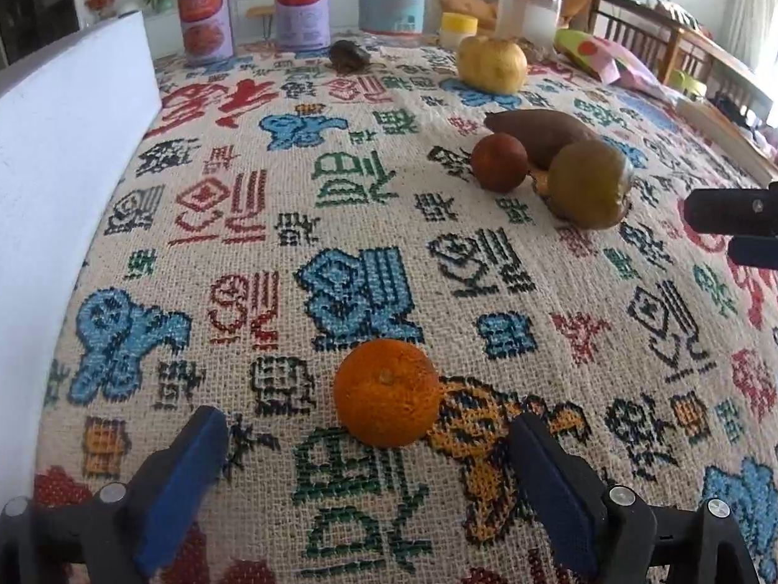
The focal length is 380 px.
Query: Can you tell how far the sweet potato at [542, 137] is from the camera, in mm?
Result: 198 millimetres.
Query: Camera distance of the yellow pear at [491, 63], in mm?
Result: 264 millimetres.
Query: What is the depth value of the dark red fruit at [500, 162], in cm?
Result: 18.0 centimetres.
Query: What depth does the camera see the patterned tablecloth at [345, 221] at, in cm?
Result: 17.6 centimetres.
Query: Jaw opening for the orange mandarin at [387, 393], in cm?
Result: 3.1 centimetres.
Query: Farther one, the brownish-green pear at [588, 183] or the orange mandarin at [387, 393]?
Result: The brownish-green pear.
